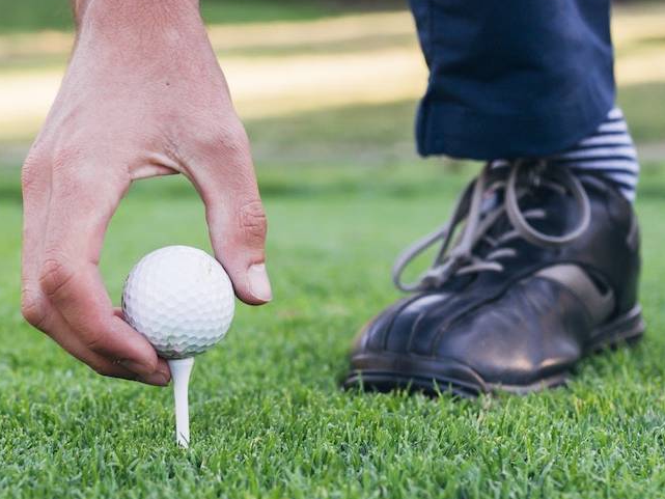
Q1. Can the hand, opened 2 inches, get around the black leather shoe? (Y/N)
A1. N

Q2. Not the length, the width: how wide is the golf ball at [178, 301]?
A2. 1.8 inches

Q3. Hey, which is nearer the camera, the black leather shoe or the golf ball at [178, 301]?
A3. The golf ball

